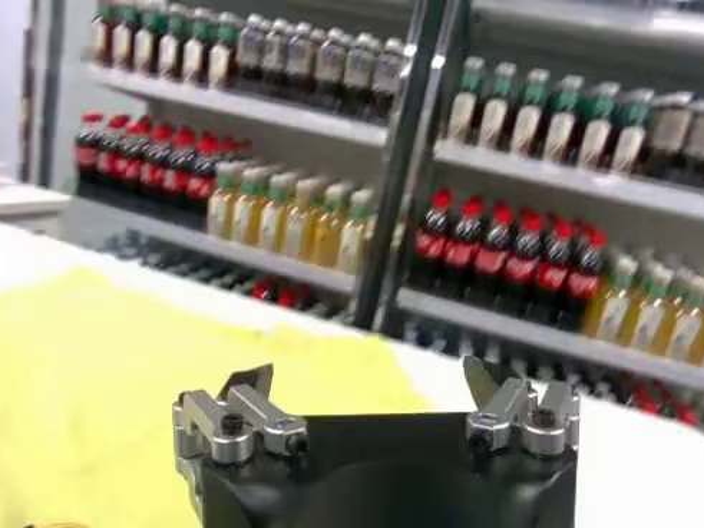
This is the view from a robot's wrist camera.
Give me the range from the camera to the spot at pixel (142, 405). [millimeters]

Approx. 307 mm

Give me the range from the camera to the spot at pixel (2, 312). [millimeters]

Approx. 375 mm

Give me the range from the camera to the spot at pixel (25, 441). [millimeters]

Approx. 268 mm

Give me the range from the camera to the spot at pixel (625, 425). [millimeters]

Approx. 368 mm

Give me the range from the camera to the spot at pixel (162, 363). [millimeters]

Approx. 349 mm

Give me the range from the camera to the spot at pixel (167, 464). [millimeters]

Approx. 267 mm

